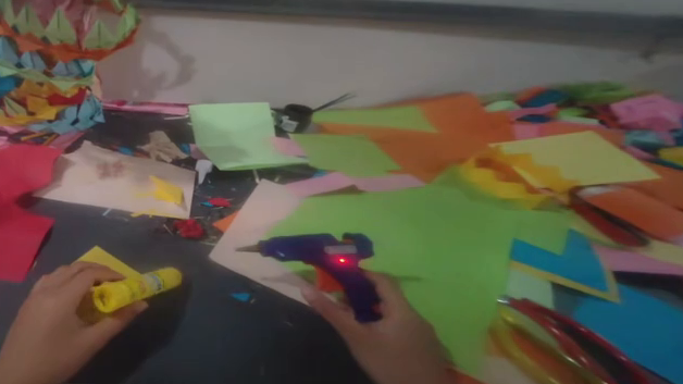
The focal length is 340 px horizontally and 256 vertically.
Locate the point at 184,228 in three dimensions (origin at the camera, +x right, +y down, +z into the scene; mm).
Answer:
(-161, 63, 386)

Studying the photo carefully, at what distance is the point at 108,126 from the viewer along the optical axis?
507 millimetres

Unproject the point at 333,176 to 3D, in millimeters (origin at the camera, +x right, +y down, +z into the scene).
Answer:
(-8, -29, 591)

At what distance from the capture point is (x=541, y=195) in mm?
697

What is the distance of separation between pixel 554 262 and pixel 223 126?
0.45 metres

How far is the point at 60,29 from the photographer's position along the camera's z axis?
0.821 feet

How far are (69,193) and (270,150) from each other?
34.3 cm

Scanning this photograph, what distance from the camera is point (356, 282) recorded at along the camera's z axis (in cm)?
37.9

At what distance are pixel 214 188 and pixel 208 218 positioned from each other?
0.247ft

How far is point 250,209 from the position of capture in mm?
465

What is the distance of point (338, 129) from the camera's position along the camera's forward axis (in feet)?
2.38

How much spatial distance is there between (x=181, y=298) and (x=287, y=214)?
203 mm

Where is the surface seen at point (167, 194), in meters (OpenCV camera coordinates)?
(-0.202, 0.013, 0.424)

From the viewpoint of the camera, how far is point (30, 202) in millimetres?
310

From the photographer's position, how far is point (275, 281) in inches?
15.28

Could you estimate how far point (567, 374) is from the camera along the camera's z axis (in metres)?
0.46
